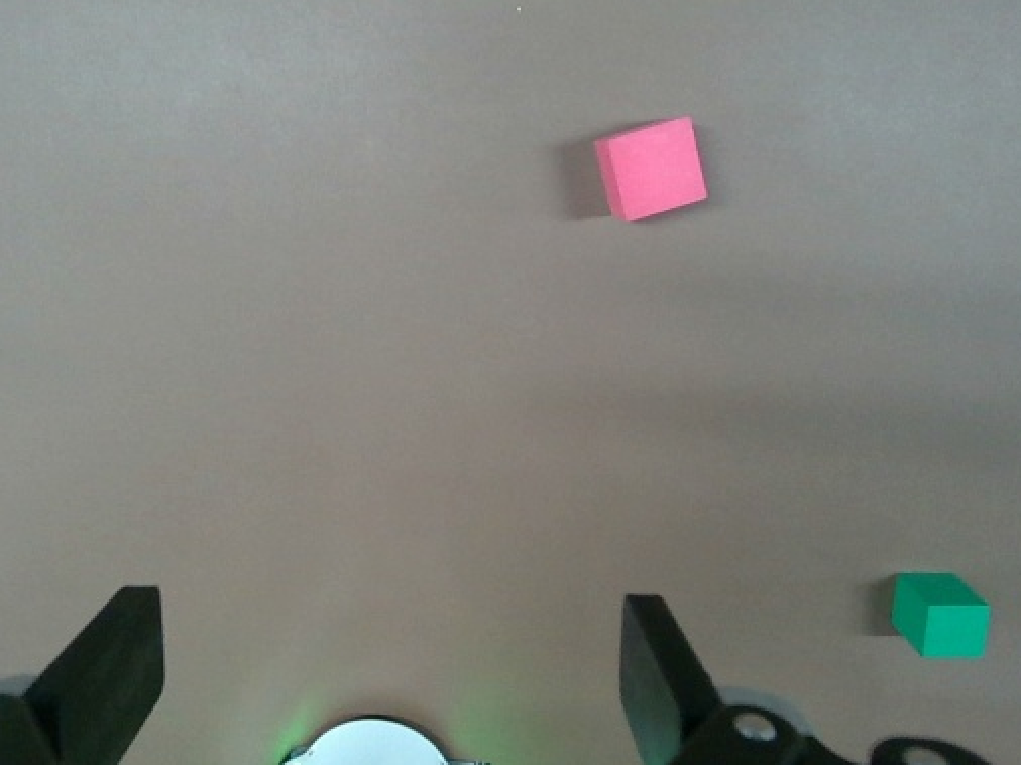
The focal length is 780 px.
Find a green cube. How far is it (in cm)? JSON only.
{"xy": [941, 614], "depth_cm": 63.3}
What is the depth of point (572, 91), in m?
0.598
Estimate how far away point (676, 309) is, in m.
0.634
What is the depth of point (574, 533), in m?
0.684
